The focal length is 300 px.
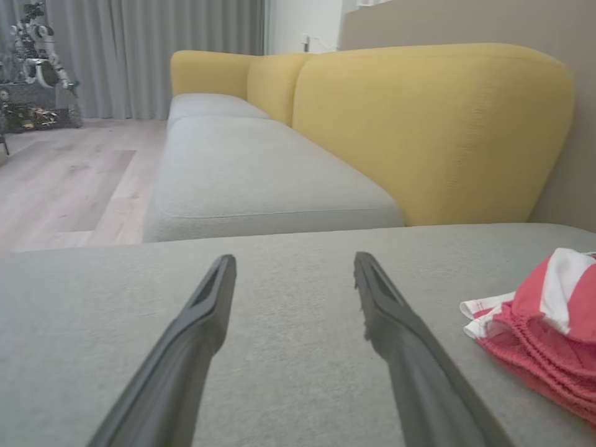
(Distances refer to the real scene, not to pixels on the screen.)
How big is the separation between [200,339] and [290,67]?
1.755m

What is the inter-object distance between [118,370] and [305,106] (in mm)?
1355

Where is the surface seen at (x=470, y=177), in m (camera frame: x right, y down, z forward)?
(0.365, -0.096, 0.644)

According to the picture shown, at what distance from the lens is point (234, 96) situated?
2647 mm

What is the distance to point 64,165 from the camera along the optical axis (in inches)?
68.51

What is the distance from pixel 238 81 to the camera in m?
2.613

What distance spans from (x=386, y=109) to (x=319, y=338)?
736mm

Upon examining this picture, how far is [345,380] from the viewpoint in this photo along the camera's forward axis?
0.723 ft

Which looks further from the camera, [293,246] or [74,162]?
[74,162]

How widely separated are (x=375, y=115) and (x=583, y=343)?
0.777 meters

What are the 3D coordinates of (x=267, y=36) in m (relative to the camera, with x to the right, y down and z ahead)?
(-0.318, -1.936, 3.175)

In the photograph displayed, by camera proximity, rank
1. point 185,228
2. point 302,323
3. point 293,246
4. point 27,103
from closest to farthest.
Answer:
point 302,323
point 293,246
point 185,228
point 27,103

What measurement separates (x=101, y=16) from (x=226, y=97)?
1706mm

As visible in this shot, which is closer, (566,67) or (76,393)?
(76,393)

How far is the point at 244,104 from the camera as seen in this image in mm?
2104

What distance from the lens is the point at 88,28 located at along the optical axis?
111.46 inches

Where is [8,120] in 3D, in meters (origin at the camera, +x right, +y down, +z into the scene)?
(-2.314, -0.831, 2.320)

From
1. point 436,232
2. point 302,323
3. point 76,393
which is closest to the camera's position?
point 76,393

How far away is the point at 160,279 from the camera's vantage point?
1.040 ft

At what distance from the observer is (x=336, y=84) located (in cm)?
111.3

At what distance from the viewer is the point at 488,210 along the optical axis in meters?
0.692

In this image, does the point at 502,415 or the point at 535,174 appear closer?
the point at 502,415

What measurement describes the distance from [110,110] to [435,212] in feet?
11.728
